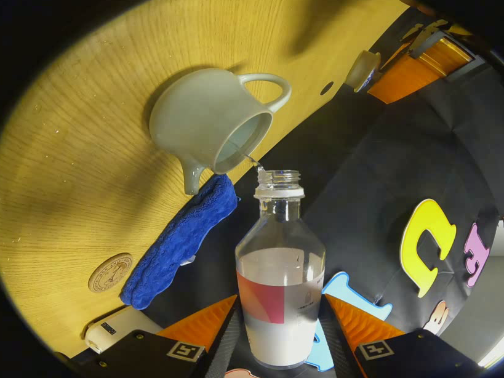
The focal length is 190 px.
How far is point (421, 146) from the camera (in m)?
0.52
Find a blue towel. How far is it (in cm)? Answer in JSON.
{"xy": [159, 267], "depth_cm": 29.5}
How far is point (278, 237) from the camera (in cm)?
10.5
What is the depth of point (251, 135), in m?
0.13
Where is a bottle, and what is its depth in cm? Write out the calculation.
Position in the image: (279, 252)
Opposite edges: (236, 265), (323, 272)
Span in the image = sqrt((323 - 236)^2 + (272 - 265)^2) = 87 px
True span: about 5.0 cm
Depth = focal length * true span / span in the image = 190 * 5.0 / 87 = 10.9 cm
